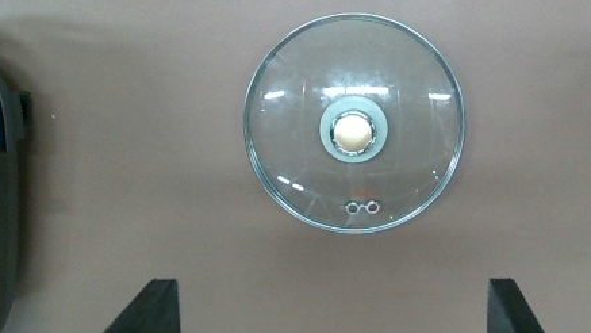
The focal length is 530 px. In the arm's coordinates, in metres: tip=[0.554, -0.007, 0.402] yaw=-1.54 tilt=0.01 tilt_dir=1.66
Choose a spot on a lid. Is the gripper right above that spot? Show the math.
Lid: pixel (353, 113)
Spot straight below the gripper: (362, 124)
Error right in the picture ≈ -0.010 m
Error up in the picture ≈ 0.010 m
Picture right, in the arm's axes = (cos(yaw), sin(yaw)) = (cos(-1.54), sin(-1.54)) = (0.031, -1.000)
Picture up, in the arm's axes = (-sin(yaw), cos(yaw)) = (1.000, 0.031)
Move = error right × picture right + error up × picture up = -0.010 × (0.031, -1.000) + 0.010 × (1.000, 0.031) = (0.010, 0.010) m
New position = tip + move = (0.554, -0.007) + (0.010, 0.010) = (0.564, 0.003) m
Length of the move = √(0.010² + 0.010²) = 0.014 m
Lined up (within 0.02 m)? 0.014 < 0.02, so yes
